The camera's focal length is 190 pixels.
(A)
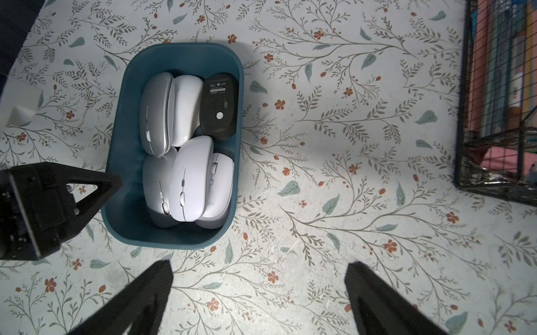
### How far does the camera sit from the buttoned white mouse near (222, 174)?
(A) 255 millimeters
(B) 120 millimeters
(A) 255 millimeters

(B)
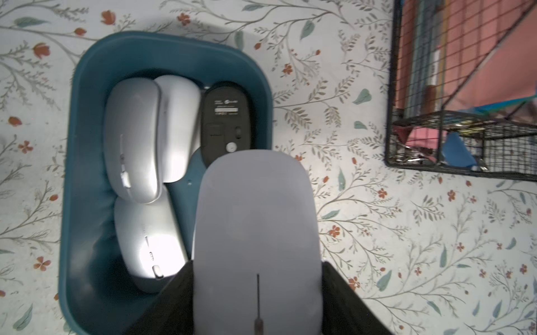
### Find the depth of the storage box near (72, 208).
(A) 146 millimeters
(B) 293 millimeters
(A) 146 millimeters

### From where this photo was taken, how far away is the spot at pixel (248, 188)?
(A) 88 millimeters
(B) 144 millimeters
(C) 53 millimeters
(A) 88 millimeters

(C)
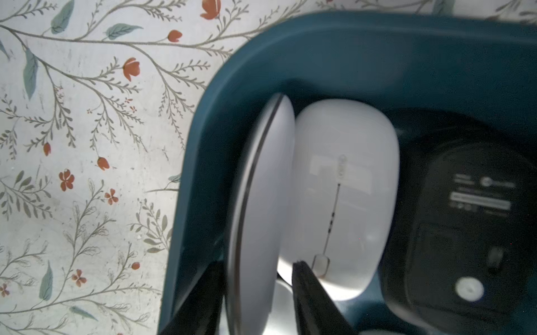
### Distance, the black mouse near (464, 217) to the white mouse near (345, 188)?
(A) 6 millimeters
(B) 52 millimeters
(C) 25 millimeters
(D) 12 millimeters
(B) 52 millimeters

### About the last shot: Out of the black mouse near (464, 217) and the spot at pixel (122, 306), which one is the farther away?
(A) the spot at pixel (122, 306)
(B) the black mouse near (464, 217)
(A) the spot at pixel (122, 306)

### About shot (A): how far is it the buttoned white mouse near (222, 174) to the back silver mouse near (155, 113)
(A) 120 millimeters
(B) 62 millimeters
(A) 120 millimeters

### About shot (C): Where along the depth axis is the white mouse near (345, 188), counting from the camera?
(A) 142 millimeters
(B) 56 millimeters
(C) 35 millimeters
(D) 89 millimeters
(D) 89 millimeters

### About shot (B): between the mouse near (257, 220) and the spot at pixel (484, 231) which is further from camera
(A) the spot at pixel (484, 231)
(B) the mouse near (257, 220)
(A) the spot at pixel (484, 231)

